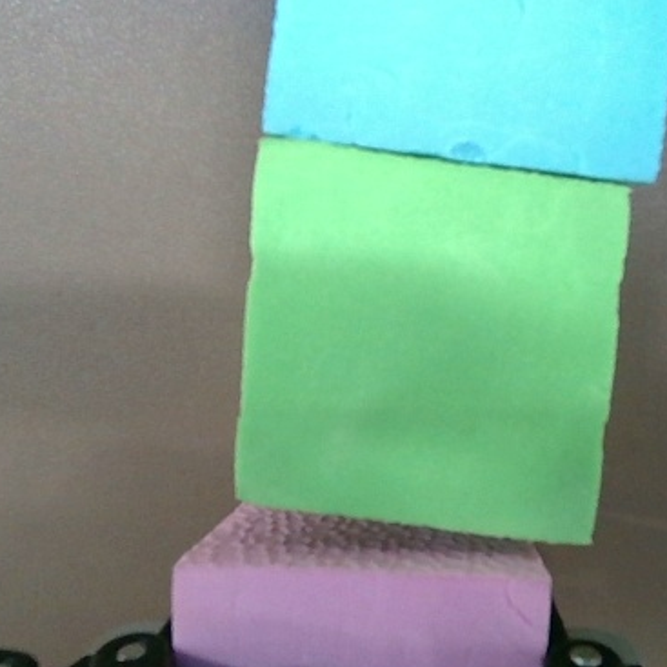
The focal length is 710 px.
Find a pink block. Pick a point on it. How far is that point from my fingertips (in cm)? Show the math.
Where the fingertips would meet: pixel (377, 608), depth ≈ 16.4 cm
Pink block: pixel (346, 644), depth ≈ 10.8 cm
Forward = object depth - fingertip depth = 10.8 - 16.4 = -5.6 cm
Right of the fingertips ≈ -0.1 cm
Down from the fingertips ≈ -1.6 cm
Straight-line distance = √(forward² + right² + down²) = √((-5.6)² + (-0.1)² + (-1.6)²) = 5.8 cm
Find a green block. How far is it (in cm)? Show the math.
Pixel: (435, 298)
Edge pixels: (245, 319), (613, 364)
Size in the image = √((613 - 245)² + (364 - 319)²) = 371 px
Real size ≈ 5.5 cm
Depth = focal length × real size / size in the image = 710 × 5.5 / 371 = 10.5 cm
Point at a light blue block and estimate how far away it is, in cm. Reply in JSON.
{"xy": [466, 29], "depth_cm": 10.1}
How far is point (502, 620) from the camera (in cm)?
10.8
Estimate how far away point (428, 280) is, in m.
0.105
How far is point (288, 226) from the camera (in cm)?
10.4
